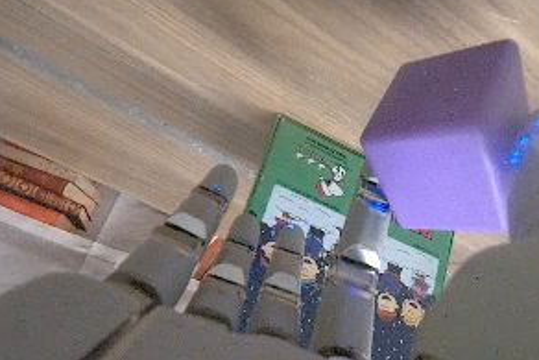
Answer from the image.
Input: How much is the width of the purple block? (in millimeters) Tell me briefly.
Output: 44 mm, roughly.
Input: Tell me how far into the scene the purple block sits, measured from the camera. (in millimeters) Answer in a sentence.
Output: The depth is 113 mm.
